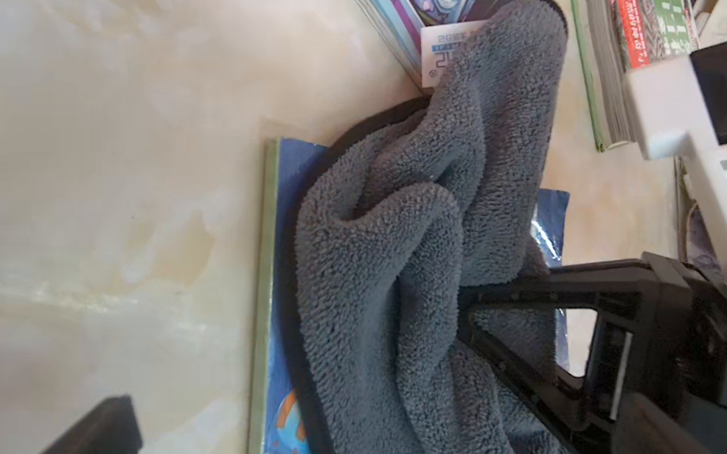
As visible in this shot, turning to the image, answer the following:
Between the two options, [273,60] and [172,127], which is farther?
[273,60]

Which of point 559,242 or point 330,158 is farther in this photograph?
point 559,242

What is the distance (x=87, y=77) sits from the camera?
13.7cm

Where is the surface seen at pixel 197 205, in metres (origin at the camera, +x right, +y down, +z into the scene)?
(-0.052, -0.007, 0.159)

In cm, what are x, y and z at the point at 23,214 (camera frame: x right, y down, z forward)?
(-8.5, -0.4, 12.8)

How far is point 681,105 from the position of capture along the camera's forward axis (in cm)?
14.2

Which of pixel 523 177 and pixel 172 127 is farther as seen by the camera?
pixel 523 177

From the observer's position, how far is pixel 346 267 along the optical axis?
168 millimetres

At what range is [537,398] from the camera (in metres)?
0.175

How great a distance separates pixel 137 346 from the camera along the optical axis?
0.148m

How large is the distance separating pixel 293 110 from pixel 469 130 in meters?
0.066

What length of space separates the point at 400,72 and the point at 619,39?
225mm

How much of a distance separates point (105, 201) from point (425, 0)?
168mm

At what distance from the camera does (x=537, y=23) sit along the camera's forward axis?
0.658 ft

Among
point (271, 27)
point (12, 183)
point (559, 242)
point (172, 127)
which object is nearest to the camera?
point (12, 183)

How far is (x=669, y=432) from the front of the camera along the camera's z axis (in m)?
0.087

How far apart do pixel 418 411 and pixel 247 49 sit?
0.134 m

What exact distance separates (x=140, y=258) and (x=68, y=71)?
53 mm

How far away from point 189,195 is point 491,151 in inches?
4.45

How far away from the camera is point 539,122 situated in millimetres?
195

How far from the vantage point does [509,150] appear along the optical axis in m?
0.192

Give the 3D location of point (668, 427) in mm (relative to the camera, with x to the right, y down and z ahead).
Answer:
(51, 31, 88)

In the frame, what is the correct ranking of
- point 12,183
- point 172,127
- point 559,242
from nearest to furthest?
point 12,183 < point 172,127 < point 559,242
